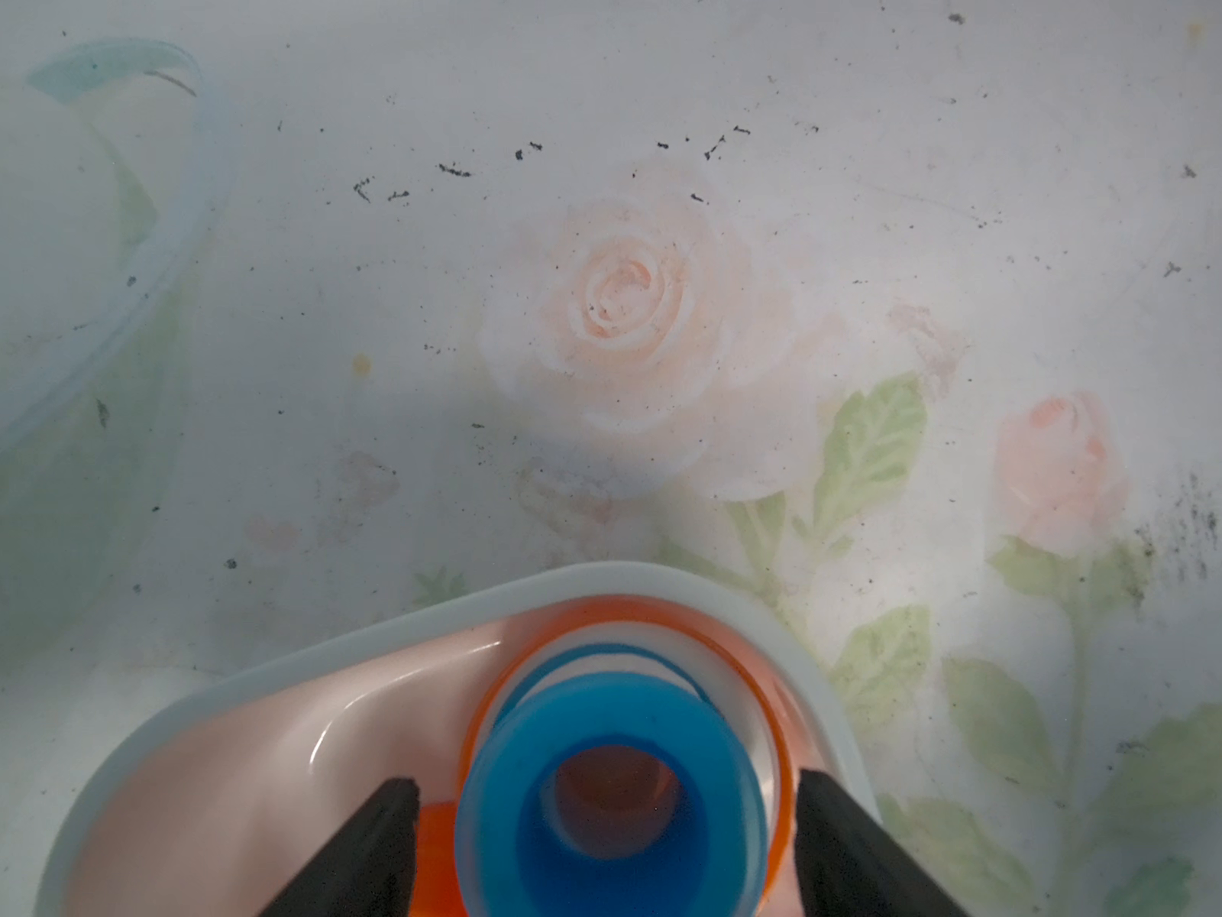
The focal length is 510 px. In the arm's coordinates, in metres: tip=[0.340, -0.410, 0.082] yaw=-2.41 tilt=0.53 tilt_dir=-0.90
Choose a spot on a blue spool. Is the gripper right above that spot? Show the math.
Blue spool: at (602, 708)
Spot straight below the gripper: (596, 676)
Error right in the picture ≈ -0.001 m
Error up in the picture ≈ 0.011 m (measured in the arm's xy plane; from this camera angle, the point appears below the landing spot)
Picture right, in the arm's axes = (cos(yaw), sin(yaw)) = (cos(-2.41), sin(-2.41)) = (-0.744, -0.668)
Picture up, in the arm's axes = (-sin(yaw), cos(yaw)) = (0.668, -0.744)
Move = error right · picture right + error up · picture up = -0.001 · (-0.744, -0.668) + 0.011 · (0.668, -0.744) = (0.008, -0.008) m
New position = tip + move = (0.340, -0.410) + (0.008, -0.008) = (0.348, -0.418) m
Length of the move = √(0.008² + (-0.008)²) = 0.011 m
Lined up (within 0.02 m)? 0.011 < 0.02, so yes
